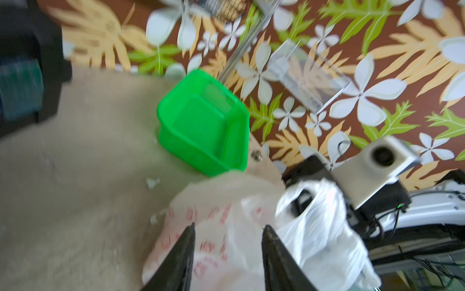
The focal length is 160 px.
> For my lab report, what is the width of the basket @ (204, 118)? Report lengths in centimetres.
roughly 26.4 centimetres
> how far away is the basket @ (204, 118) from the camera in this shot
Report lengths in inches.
Estimated at 24.0 inches.
